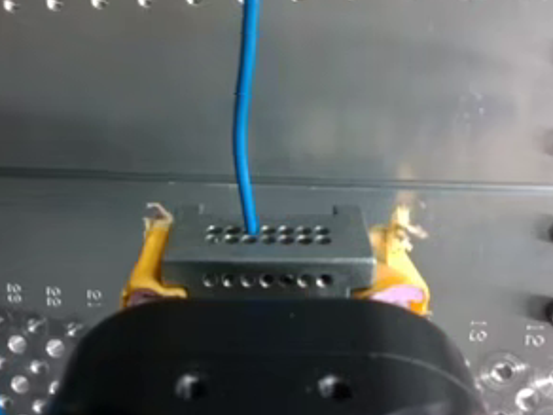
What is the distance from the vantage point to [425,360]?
0.07 m

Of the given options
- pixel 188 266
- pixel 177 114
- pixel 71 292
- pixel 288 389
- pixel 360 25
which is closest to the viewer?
pixel 288 389

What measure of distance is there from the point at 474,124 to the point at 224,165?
9.5cm

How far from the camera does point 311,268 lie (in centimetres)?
11.1

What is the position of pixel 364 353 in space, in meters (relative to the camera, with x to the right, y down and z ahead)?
(0.012, 0.019, 0.075)

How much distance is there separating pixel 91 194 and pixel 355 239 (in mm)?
157

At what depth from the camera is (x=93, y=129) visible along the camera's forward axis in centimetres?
23.6

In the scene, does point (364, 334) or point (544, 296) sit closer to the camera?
point (364, 334)

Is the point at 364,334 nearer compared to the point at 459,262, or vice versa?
the point at 364,334

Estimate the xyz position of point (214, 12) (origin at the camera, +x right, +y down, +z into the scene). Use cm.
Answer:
(-2.4, -7.5, 21.7)

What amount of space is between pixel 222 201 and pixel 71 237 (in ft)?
0.24

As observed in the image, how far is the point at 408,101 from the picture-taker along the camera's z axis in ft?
0.68

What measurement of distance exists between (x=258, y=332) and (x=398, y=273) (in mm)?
49

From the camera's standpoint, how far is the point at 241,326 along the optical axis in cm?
7.9

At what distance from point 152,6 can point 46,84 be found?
5.7cm

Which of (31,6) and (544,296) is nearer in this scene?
(544,296)

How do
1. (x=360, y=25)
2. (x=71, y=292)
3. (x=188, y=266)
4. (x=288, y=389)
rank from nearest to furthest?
1. (x=288, y=389)
2. (x=188, y=266)
3. (x=360, y=25)
4. (x=71, y=292)

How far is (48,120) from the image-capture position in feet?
0.79

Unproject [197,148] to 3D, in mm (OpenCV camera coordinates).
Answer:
(-32, -24, 228)

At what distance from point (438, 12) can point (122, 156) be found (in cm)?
13.4

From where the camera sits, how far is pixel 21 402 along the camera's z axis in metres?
0.27

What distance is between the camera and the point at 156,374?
72 millimetres

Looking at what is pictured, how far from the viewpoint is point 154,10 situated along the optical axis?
22.2 cm
